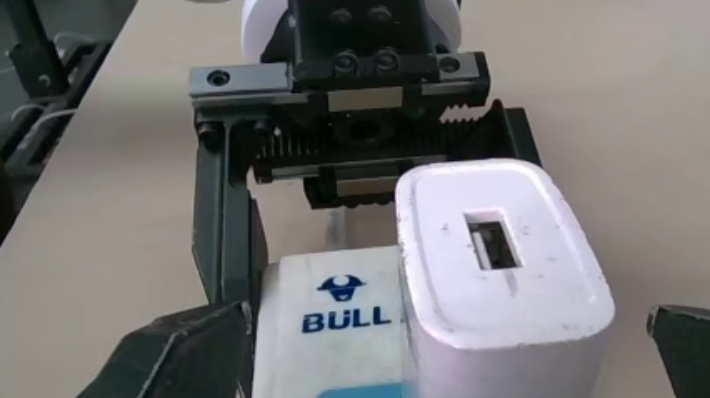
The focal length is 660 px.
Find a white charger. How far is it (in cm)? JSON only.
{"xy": [497, 358], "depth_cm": 8.1}
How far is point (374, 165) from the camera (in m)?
0.19
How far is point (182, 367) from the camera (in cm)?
7.4
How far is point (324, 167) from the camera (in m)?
0.19
